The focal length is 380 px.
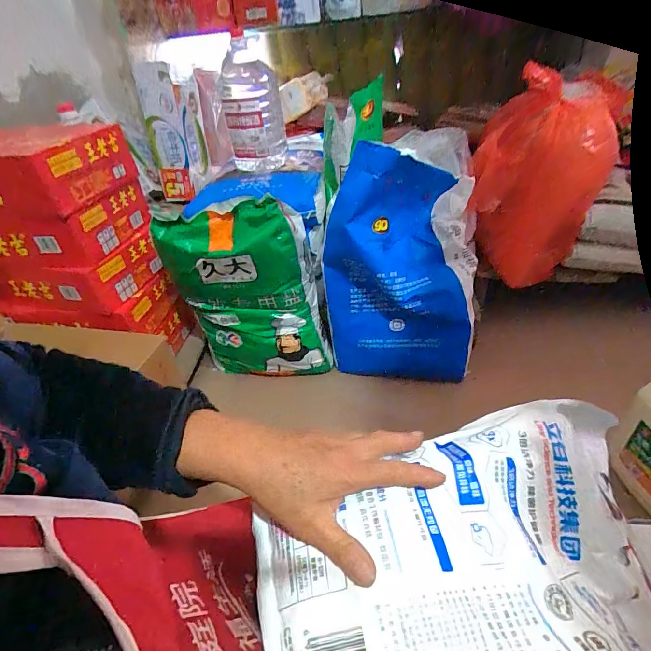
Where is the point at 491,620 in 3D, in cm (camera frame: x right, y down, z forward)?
(11.3, 20.1, 25.8)

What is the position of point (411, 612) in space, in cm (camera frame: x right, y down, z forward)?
(5.7, 19.1, 25.2)

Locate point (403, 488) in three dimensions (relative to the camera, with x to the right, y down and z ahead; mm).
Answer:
(64, 135, 313)

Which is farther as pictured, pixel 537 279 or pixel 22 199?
pixel 537 279

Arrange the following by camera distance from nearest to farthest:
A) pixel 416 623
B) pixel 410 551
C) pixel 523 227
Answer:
pixel 416 623 < pixel 410 551 < pixel 523 227

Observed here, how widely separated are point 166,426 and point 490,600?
270 mm

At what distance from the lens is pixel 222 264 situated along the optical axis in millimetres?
851

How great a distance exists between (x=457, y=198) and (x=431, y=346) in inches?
14.79

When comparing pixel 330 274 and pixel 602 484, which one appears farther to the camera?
pixel 330 274

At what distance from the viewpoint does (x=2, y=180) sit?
0.760 m

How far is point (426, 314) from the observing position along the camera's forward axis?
0.924m

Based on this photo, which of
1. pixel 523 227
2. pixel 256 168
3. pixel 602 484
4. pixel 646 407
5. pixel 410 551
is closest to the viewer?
pixel 410 551

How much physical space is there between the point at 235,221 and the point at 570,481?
741 mm

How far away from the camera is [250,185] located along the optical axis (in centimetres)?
100.9

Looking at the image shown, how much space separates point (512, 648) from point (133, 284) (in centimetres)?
98.8

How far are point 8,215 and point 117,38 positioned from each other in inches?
39.87

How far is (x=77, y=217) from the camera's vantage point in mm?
790

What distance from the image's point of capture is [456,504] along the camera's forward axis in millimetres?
316

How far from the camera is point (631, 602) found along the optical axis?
0.344 metres

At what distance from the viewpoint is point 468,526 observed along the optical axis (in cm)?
30.7

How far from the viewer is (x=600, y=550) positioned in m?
0.346

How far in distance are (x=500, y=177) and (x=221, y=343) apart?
86.3 centimetres

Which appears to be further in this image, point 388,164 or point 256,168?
point 256,168
